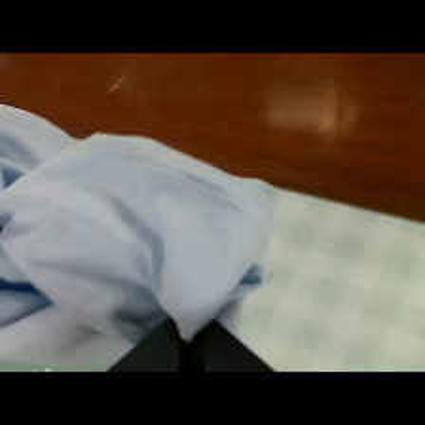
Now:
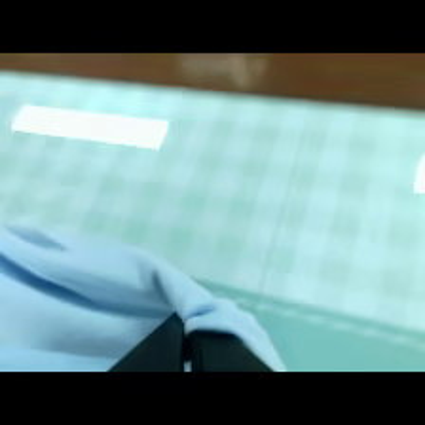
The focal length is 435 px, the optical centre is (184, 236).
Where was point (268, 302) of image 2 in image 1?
out of view
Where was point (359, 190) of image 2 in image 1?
out of view
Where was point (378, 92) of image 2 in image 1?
out of view
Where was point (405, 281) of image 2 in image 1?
out of view
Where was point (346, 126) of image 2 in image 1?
out of view
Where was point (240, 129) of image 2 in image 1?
[329, 241]
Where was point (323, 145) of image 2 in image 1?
out of view
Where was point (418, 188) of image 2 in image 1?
out of view
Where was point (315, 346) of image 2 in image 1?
out of view
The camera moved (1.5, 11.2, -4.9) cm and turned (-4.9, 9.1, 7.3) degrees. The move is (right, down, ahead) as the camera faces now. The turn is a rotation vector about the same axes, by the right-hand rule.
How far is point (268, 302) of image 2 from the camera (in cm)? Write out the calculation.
Same point in image 1: out of view, so can't triangulate
Depth ≈ 61.5 cm
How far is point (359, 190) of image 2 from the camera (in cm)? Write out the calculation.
Same point in image 1: out of view, so can't triangulate
Depth ≈ 66.2 cm
